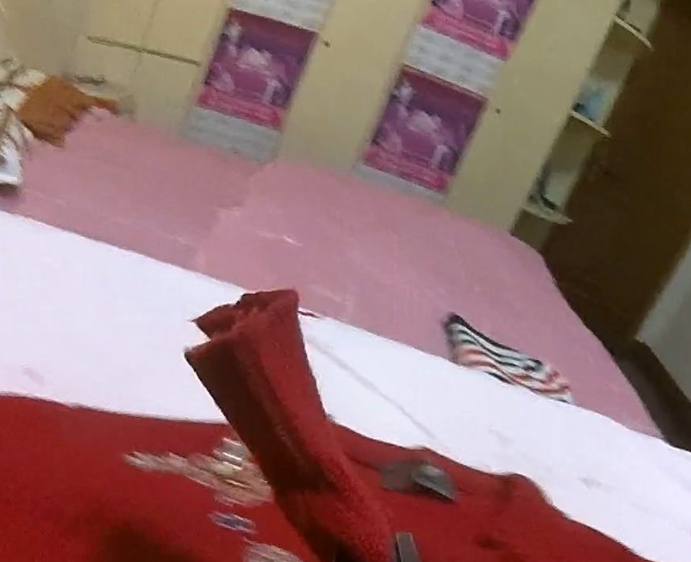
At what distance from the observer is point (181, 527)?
21.3 cm

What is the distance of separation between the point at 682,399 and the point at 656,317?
1.986 feet

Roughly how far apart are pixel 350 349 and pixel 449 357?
2.006ft

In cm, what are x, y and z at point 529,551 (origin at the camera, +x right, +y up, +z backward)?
(9.0, -12.9, -25.9)

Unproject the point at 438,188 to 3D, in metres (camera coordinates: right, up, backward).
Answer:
(0.383, 0.396, -2.497)

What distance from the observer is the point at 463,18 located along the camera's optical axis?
7.279 ft

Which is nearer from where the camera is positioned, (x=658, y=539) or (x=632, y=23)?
(x=658, y=539)

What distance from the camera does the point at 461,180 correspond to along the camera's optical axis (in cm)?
248.3

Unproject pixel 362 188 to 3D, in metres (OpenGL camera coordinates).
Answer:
(0.051, 0.286, -1.823)

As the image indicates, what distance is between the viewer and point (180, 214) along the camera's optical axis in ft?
4.271

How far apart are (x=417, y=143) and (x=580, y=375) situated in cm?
152.0

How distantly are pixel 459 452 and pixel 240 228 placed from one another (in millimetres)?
921

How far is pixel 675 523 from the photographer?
349mm

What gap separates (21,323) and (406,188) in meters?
2.275

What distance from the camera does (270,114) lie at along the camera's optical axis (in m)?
2.384

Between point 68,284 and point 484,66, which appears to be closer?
point 68,284

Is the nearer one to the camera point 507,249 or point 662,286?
point 507,249

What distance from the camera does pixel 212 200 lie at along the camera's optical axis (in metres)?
1.440

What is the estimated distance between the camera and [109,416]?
0.256 metres

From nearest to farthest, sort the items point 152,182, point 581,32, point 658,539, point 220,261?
point 658,539, point 220,261, point 152,182, point 581,32

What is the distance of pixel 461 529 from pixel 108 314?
236mm

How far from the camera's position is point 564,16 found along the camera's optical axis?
7.175 ft

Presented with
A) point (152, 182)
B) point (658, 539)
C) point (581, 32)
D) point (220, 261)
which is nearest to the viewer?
point (658, 539)
